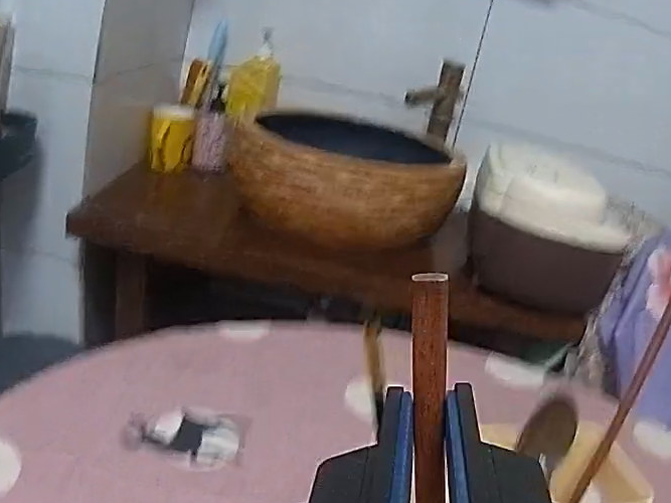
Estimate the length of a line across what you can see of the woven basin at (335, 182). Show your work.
Real size ~ 35.0 cm
Opposite edges: (230, 159), (453, 207)
Size in pixels = sqrt((453 - 230)**2 + (207 - 159)**2) = 228 px
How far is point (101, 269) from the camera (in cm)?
93.1
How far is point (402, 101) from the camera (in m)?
1.225
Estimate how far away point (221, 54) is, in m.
1.148
